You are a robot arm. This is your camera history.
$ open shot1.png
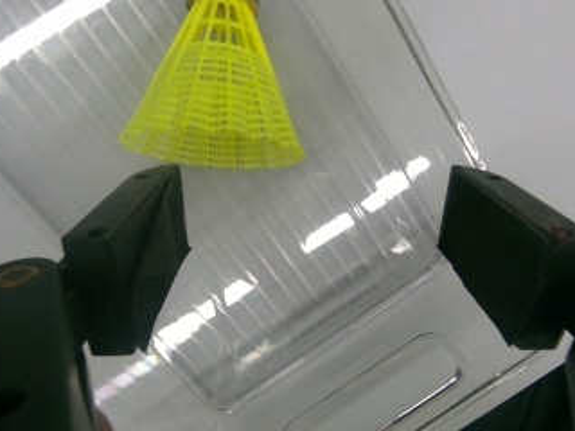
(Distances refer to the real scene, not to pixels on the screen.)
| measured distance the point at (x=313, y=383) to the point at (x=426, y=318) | 0.07 meters. |
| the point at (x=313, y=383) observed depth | 0.19 meters. |
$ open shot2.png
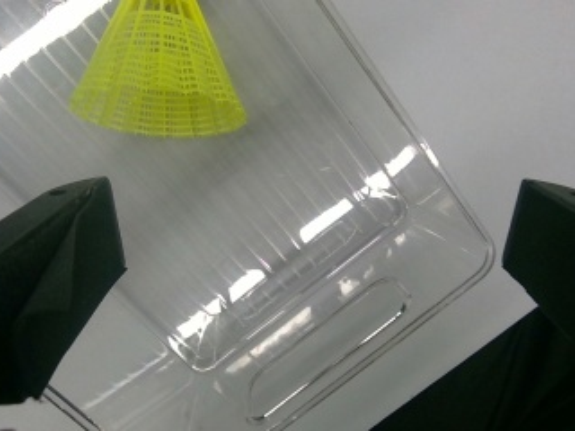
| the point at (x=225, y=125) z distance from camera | 0.19 meters. |
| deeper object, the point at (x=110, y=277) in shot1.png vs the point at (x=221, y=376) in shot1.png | The point at (x=221, y=376) in shot1.png. |
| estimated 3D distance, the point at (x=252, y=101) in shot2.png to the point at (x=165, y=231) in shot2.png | 0.08 meters. |
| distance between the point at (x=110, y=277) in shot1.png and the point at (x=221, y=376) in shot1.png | 0.12 meters. |
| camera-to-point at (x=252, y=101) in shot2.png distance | 0.20 meters. |
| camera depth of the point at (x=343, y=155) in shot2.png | 0.21 meters. |
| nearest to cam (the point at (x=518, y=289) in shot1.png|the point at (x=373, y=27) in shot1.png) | The point at (x=518, y=289) in shot1.png. |
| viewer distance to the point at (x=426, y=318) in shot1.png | 0.20 meters. |
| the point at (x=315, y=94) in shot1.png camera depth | 0.19 meters. |
